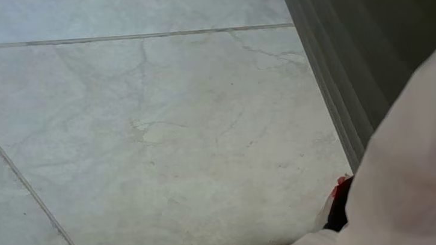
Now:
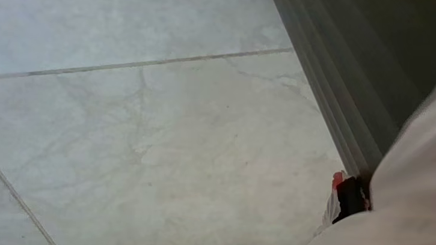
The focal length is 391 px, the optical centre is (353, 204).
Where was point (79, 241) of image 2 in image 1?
[81, 219]
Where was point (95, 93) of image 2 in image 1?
[95, 66]
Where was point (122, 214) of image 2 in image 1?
[125, 193]
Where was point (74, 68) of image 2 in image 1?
[72, 39]
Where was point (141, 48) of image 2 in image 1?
[142, 20]
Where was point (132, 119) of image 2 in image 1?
[133, 94]
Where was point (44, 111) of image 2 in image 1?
[42, 85]
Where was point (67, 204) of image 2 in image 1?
[69, 181]
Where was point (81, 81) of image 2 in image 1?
[80, 54]
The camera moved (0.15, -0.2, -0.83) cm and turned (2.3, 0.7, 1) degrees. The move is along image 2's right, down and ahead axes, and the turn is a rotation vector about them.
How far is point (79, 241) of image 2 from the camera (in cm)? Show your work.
Match in image 1: (81, 219)
Lens distortion: small
Corrected for the turn = (81, 219) rotated by (-2.3, -0.7, -1) degrees = (74, 240)
Shift in x = 74 - 79 = -5 px, too small to triangulate
Depth by eye: about 36.3 cm
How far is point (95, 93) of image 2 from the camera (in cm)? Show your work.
Match in image 1: (95, 66)
Lens distortion: small
Corrected for the turn = (95, 66) rotated by (-2.3, -0.7, -1) degrees = (89, 87)
Shift in x = 89 - 95 = -6 px, too small to triangulate
Depth by eye: about 28.3 cm
